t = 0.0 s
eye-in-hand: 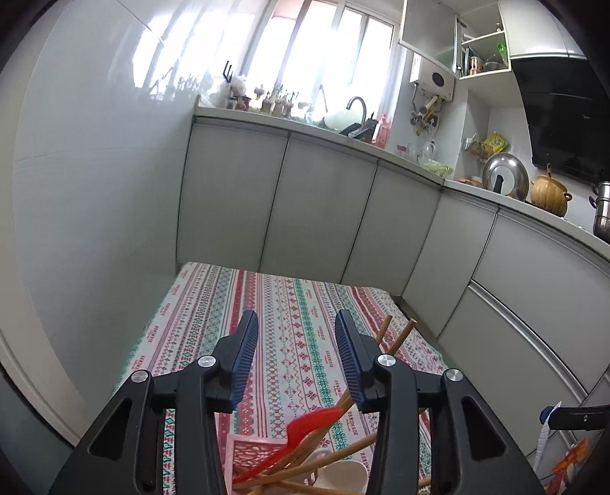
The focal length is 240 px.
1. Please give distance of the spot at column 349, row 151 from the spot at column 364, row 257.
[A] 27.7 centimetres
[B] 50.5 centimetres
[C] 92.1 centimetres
B
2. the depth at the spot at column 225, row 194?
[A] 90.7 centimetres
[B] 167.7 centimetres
A
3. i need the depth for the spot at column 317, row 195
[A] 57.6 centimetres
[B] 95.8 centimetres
B
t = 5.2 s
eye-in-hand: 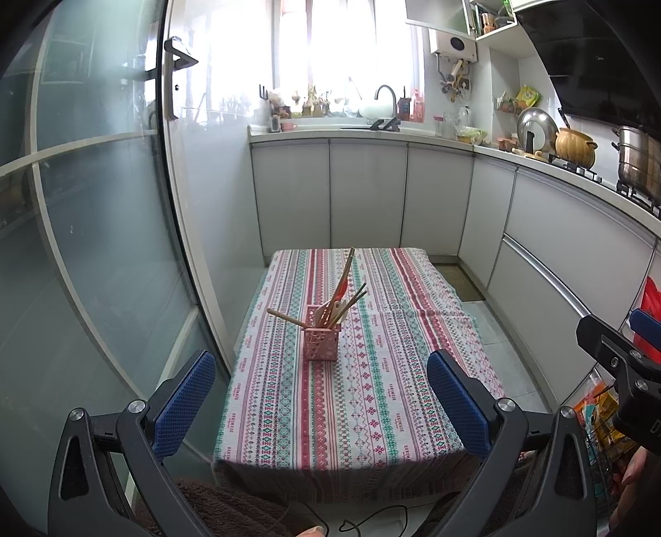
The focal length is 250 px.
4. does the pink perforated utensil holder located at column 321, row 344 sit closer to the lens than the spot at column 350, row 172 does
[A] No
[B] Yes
B
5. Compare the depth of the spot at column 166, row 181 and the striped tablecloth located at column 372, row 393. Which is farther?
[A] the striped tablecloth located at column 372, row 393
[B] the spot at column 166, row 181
A
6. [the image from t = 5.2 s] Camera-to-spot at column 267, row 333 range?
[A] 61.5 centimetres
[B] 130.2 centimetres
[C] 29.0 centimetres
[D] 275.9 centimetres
A
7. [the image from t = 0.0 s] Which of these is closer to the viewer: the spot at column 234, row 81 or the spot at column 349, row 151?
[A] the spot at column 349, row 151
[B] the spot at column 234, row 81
A
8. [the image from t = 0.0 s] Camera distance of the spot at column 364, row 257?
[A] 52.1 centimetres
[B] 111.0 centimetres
B
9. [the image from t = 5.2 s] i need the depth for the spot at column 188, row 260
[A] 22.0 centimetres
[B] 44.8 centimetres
B
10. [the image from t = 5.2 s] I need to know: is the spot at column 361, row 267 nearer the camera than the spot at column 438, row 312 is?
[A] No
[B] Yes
A
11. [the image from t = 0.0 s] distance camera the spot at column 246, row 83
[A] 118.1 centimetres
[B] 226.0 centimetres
A
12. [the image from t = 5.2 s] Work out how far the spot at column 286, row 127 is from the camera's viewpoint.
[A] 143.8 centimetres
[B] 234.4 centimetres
A
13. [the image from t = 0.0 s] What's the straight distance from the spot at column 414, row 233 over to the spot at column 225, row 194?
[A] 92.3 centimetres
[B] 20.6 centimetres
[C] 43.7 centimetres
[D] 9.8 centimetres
A
